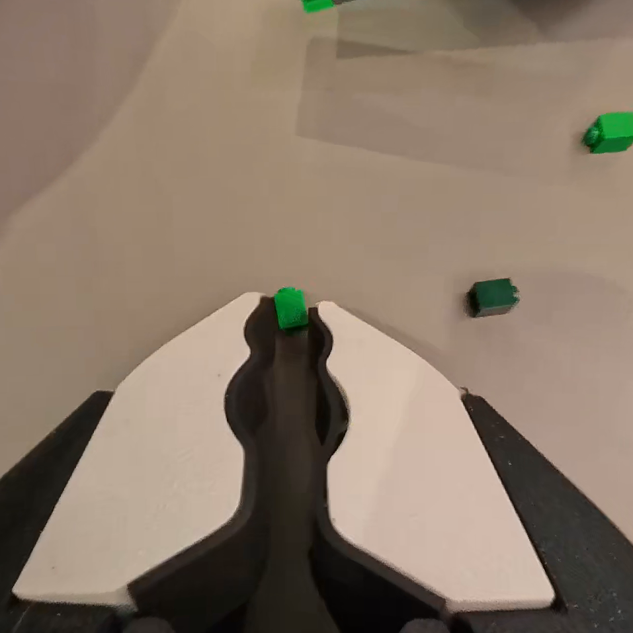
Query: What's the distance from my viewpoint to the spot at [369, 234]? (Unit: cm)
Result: approx. 15.9 centimetres
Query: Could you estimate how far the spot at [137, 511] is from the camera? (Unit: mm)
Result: approx. 70 millimetres
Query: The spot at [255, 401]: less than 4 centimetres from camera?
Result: no
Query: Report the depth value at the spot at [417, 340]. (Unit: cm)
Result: approx. 14.9 centimetres
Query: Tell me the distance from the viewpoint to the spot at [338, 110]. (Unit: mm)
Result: approx. 172 millimetres
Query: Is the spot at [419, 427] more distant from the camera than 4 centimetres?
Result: yes
